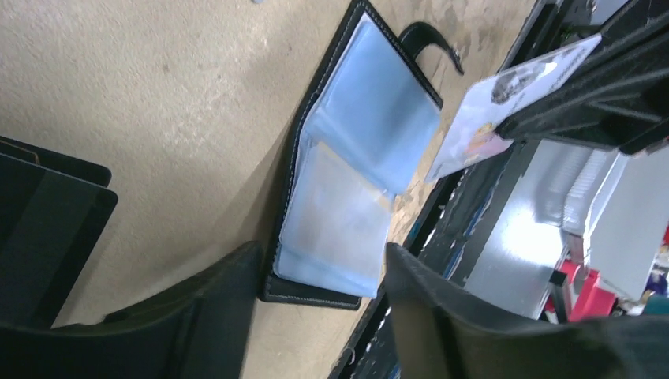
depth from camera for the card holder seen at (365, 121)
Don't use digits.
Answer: Nineteen centimetres
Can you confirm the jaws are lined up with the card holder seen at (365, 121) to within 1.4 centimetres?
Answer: No
